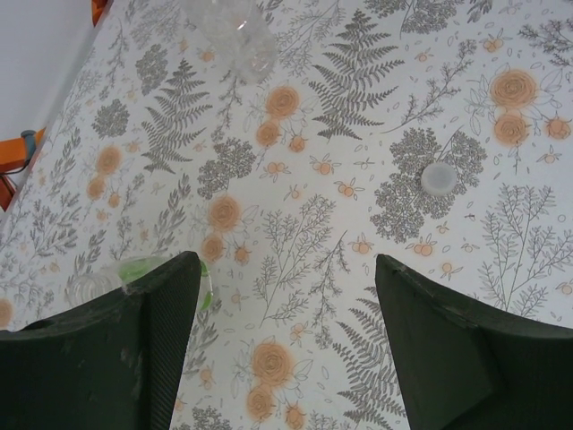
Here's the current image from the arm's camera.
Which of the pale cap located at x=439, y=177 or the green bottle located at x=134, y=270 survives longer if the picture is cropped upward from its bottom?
the pale cap
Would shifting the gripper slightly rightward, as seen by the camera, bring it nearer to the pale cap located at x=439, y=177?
yes
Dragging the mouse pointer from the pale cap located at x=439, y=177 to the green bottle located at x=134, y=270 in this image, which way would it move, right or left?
left
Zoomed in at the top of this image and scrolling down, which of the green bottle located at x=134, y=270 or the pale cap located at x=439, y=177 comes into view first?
the pale cap
